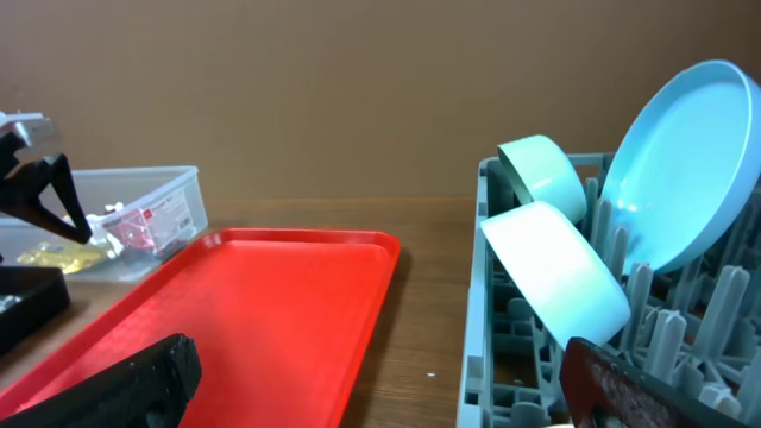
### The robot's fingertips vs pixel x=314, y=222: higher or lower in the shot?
Lower.

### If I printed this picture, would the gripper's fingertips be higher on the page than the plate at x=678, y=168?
No.

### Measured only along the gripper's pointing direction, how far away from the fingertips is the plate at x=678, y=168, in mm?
260 mm forward.

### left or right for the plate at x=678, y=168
Right.

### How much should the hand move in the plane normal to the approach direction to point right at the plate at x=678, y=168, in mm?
270 mm right / 35 mm down.

